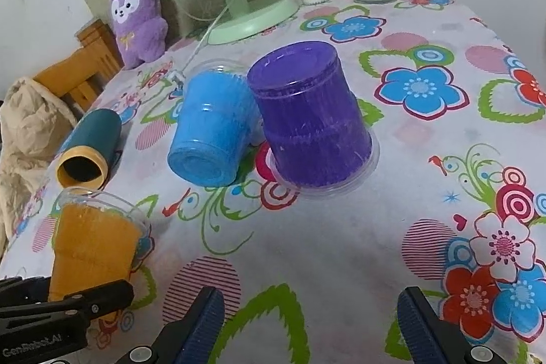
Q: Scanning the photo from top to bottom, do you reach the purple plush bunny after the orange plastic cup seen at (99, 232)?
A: no
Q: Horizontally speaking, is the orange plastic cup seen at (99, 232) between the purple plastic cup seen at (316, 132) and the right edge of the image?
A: no
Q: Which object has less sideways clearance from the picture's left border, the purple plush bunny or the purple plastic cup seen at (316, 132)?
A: the purple plush bunny
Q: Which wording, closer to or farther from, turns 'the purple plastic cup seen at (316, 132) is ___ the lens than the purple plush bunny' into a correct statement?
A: closer to
